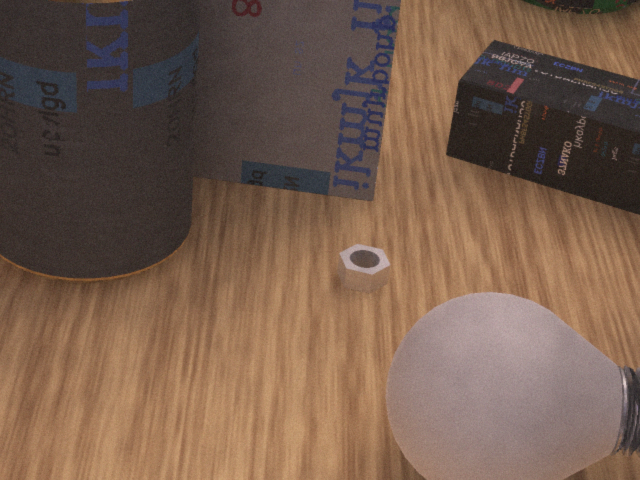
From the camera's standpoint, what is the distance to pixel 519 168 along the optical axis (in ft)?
1.677

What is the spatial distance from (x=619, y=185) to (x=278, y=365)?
0.559 ft

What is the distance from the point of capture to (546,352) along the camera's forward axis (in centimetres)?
33.5

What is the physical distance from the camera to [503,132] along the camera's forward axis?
50.6cm

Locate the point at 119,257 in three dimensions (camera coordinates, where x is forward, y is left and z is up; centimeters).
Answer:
(42.4, 6.7, -0.6)

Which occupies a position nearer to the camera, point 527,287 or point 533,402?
point 533,402

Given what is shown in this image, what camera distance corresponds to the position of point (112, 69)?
383 millimetres

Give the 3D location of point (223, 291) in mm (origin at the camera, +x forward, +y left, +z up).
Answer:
(434, 33, -18)

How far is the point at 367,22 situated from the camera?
1.467ft

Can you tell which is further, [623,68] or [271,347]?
[623,68]

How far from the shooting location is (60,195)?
40.6 centimetres

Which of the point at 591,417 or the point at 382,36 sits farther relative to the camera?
the point at 382,36

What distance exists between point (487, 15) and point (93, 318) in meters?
0.310

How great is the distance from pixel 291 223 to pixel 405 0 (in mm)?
218

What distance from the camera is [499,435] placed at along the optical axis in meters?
0.329

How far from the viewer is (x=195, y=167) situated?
489mm

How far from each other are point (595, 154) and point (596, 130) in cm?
1.0
